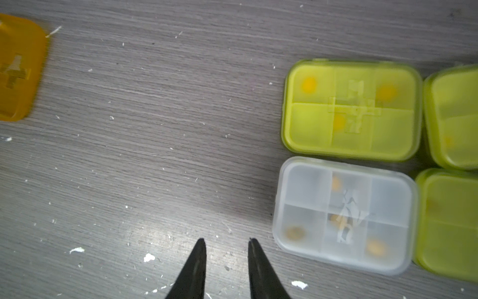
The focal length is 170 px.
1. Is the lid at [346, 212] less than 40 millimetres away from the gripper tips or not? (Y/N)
N
